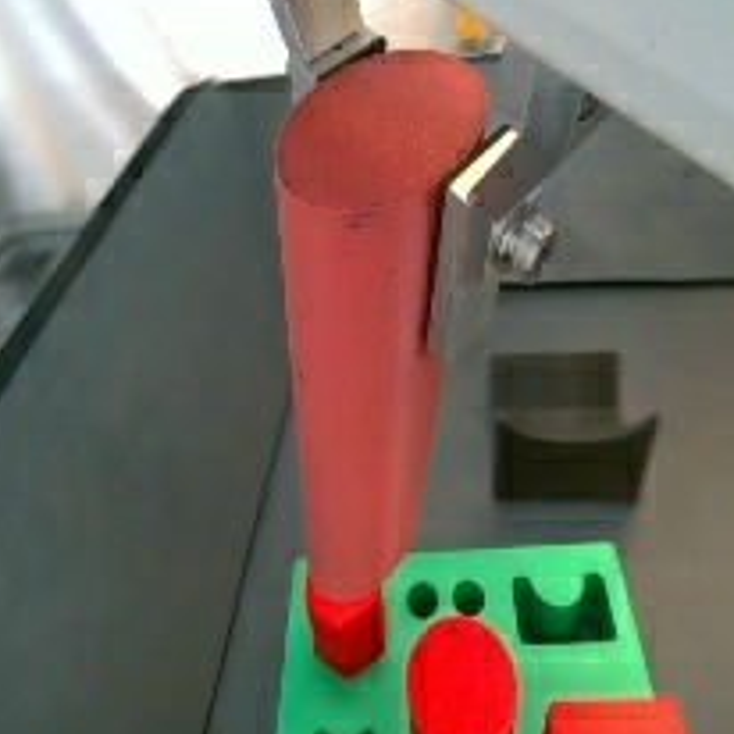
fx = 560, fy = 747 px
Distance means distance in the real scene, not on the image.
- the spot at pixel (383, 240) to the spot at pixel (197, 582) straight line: 37 centimeters
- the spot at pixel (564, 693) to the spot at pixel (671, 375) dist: 31 centimeters
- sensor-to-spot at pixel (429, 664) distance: 25 centimeters
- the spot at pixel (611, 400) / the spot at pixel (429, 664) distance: 34 centimeters
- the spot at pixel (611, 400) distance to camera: 52 centimeters
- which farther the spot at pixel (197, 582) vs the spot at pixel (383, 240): the spot at pixel (197, 582)
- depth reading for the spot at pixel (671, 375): 54 centimeters
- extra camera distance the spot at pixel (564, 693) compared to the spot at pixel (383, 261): 22 centimeters
